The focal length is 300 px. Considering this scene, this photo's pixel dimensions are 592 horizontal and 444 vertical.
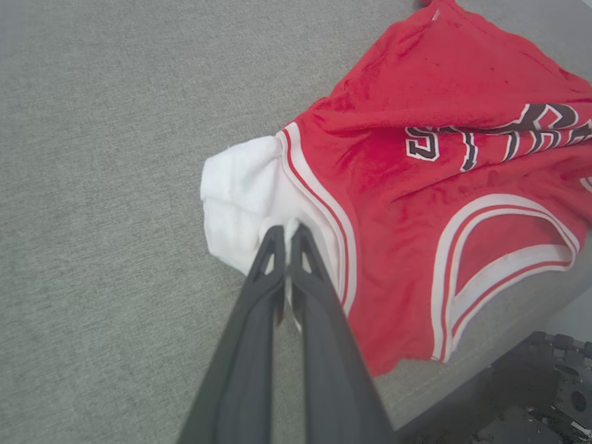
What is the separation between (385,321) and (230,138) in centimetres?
15.6

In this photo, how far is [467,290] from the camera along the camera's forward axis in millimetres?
203

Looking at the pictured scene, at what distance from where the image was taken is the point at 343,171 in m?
0.202

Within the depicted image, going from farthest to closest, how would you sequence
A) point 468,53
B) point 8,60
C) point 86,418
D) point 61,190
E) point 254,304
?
point 468,53
point 8,60
point 61,190
point 86,418
point 254,304

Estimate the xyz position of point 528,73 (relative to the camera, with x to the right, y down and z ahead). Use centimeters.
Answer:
(22.5, -14.4, 27.5)

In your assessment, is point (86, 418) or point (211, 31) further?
point (211, 31)

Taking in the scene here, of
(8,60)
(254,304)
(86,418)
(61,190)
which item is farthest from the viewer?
(8,60)

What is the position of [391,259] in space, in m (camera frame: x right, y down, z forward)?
(0.060, 0.024, 0.190)

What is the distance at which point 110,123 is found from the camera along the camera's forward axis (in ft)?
0.652

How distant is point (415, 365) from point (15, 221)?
0.251 meters

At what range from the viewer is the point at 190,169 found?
0.637 feet

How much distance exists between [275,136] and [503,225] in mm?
176

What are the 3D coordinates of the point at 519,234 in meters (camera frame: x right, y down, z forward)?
(0.167, 0.009, 0.219)

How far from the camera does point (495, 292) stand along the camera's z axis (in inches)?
8.22

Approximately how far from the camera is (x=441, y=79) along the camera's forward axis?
258mm

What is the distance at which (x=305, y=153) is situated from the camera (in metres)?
0.198

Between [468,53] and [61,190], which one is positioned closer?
[61,190]

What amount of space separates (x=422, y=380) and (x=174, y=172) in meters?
0.204

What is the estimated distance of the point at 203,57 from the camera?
23.4 cm

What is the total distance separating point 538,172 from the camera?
0.740 feet

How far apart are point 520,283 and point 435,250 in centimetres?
8.3

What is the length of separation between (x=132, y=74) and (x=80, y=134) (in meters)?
0.062

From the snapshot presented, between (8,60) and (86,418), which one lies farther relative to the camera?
(8,60)
